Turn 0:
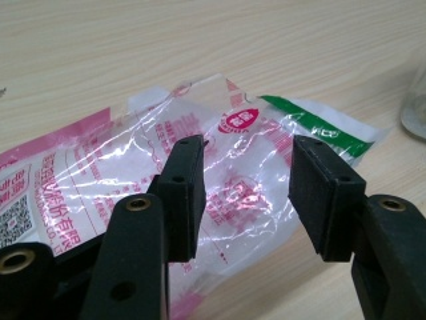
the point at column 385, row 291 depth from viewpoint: 0.06m.
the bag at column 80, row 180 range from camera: 0.16m.
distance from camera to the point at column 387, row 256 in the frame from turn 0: 0.06m.
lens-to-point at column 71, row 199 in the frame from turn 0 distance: 0.15m.
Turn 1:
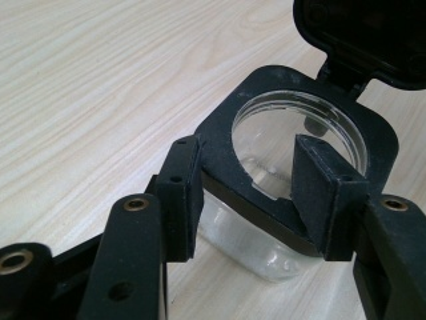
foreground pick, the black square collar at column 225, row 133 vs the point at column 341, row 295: The black square collar at column 225, row 133.
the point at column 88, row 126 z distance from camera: 0.22m.
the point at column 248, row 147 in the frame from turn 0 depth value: 0.17m.
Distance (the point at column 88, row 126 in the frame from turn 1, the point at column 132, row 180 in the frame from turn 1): 0.06m.
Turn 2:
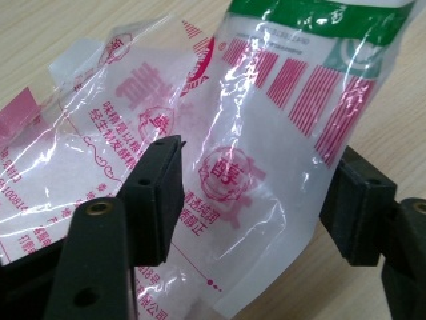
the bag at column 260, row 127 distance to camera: 0.09m.
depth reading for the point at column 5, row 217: 0.11m.
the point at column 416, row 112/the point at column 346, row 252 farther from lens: The point at column 416, row 112.
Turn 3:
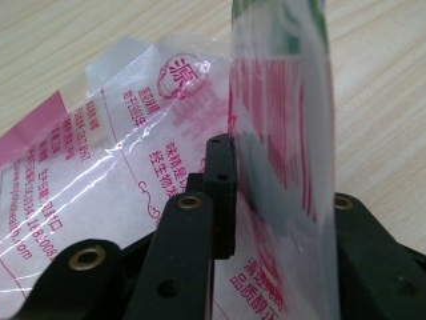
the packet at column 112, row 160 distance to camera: 0.13m.
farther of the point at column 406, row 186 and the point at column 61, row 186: The point at column 61, row 186.
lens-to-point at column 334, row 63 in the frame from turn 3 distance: 0.13m.
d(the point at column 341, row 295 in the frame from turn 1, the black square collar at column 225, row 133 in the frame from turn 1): 0.13m.
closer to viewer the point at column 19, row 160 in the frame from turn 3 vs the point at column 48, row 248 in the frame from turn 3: The point at column 48, row 248 in the frame from turn 3.
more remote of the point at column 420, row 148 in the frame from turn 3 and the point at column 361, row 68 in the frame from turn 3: The point at column 361, row 68 in the frame from turn 3.
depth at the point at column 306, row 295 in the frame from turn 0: 0.15m.
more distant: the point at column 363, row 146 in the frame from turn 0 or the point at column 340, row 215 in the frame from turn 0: The point at column 363, row 146 in the frame from turn 0.
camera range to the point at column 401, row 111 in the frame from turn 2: 0.13m.
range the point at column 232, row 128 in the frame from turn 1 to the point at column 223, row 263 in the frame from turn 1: 0.10m.
